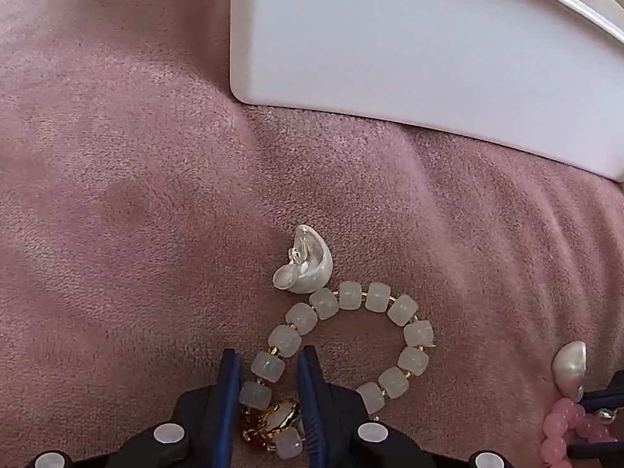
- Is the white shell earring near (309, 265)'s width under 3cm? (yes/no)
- yes
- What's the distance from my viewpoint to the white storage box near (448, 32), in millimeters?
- approx. 119mm
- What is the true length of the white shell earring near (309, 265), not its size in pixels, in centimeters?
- approx. 2.3cm
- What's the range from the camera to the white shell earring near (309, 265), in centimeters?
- approx. 13.4cm
